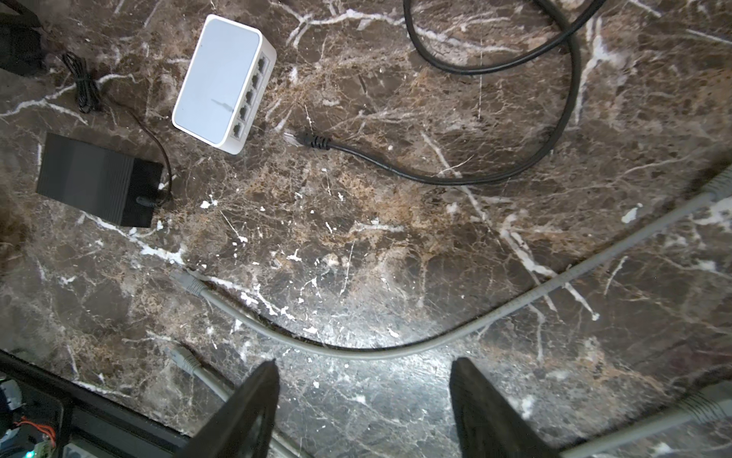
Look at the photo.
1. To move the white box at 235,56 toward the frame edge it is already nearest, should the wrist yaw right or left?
Right
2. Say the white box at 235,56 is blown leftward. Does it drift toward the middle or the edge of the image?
The edge
